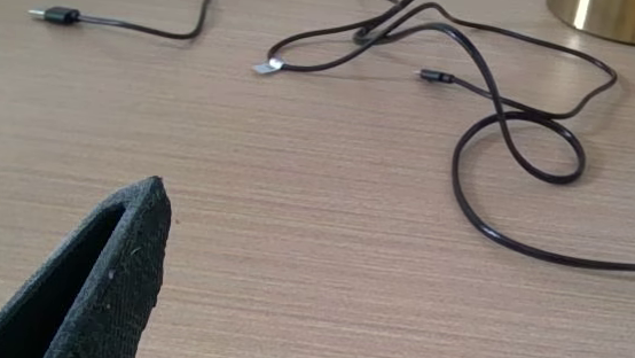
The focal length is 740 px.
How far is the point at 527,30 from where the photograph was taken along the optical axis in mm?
524

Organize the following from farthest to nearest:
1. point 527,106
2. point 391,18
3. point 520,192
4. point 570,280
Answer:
point 391,18
point 527,106
point 520,192
point 570,280

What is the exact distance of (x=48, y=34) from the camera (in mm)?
486

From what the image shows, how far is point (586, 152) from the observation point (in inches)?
15.83

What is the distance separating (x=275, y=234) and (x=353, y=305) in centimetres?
5.5

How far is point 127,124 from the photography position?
0.41m

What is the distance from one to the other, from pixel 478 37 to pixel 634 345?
283mm

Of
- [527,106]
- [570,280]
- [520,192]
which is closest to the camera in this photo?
[570,280]

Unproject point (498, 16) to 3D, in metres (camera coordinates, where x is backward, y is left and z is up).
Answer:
(-0.544, -0.134, 0.119)

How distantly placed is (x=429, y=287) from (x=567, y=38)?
284mm

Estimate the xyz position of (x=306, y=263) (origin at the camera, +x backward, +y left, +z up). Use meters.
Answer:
(-0.321, 0.004, -0.037)

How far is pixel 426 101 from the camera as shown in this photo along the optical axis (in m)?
0.44

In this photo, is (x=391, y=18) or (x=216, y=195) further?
(x=391, y=18)

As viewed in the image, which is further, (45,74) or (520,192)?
(45,74)

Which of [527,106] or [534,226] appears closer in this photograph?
[534,226]

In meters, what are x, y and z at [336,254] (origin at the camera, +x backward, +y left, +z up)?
(-0.327, -0.009, -0.033)

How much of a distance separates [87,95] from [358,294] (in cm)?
21.0

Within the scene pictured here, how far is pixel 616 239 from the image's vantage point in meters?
0.34

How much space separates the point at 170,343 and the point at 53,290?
195 millimetres

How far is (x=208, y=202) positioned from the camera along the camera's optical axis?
353 millimetres

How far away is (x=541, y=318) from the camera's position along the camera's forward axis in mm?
298

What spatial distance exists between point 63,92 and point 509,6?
1.059 ft

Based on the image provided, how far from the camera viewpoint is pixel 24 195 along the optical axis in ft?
1.16
